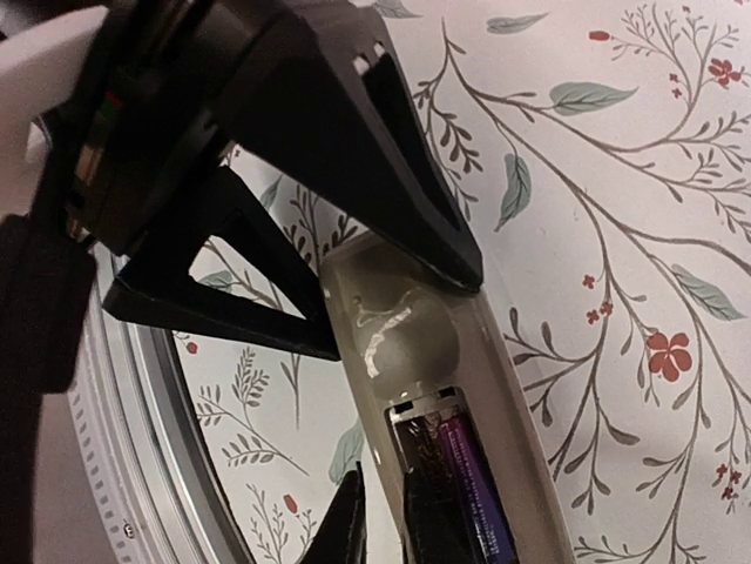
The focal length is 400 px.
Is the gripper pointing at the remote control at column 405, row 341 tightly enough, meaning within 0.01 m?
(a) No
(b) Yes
a

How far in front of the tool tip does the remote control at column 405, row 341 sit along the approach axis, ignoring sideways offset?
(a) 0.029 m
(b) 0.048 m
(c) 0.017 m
a

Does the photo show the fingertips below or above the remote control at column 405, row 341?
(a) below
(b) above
a

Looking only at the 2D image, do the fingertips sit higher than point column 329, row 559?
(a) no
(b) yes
b

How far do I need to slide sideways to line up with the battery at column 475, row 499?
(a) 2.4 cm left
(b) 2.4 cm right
b

